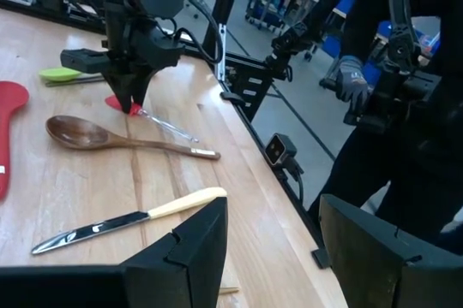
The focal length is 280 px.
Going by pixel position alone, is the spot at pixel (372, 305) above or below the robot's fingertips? below
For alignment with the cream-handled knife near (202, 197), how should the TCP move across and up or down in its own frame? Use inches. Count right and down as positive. -2.6, 4.4
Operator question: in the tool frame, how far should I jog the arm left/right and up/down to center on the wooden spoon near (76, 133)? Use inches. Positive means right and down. -8.8, 1.4
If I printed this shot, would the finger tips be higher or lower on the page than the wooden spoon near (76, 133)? lower
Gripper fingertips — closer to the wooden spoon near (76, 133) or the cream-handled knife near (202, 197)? cream-handled knife
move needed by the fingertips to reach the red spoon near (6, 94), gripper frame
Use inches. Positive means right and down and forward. -12.6, -0.4, 10.3
